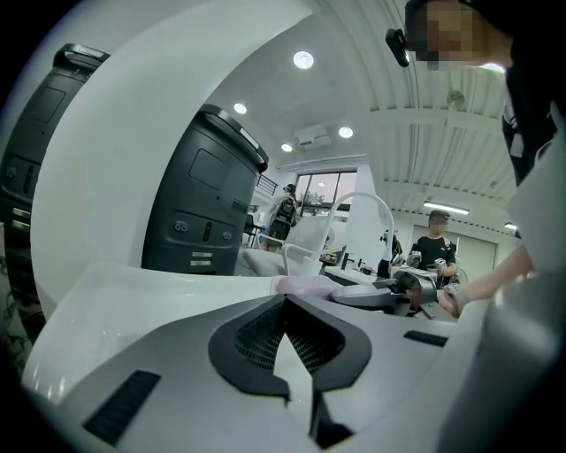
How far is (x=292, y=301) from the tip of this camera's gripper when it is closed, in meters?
0.019

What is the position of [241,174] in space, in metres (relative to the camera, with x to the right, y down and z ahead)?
(-0.207, -0.262, 0.631)

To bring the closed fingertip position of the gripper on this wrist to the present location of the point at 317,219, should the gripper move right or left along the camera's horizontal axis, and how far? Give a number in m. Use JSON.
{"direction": "right", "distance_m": 0.295}

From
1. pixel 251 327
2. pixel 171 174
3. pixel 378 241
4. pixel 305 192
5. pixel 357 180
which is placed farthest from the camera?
pixel 305 192

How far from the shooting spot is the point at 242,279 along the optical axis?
29.0cm

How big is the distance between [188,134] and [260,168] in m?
0.437

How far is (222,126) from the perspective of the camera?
0.443m

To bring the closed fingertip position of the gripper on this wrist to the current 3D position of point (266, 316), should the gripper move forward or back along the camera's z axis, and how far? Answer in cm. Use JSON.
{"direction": "back", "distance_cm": 3.2}

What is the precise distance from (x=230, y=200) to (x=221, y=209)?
0.064 metres

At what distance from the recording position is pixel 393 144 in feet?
5.446

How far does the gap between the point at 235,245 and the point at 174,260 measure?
0.318m

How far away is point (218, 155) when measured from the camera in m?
0.495

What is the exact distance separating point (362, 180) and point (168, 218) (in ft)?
18.443

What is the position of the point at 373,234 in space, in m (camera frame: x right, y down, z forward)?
(3.007, 0.242, 3.938)

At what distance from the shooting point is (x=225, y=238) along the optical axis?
62.4 cm

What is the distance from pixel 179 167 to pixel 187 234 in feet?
0.819

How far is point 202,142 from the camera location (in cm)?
42.0

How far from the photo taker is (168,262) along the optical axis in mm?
396

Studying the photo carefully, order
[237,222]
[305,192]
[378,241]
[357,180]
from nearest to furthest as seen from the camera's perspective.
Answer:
1. [237,222]
2. [378,241]
3. [357,180]
4. [305,192]

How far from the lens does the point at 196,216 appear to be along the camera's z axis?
1.556ft

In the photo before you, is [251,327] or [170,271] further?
[170,271]

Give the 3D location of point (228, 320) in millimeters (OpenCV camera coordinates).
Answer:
(-30, 53, 63)

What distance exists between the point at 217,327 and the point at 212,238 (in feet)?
1.883

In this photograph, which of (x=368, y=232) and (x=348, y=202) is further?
(x=348, y=202)

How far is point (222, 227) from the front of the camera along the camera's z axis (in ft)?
1.952

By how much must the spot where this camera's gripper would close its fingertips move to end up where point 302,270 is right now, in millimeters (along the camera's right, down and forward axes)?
(45, 64, 238)

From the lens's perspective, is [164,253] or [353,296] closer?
[353,296]
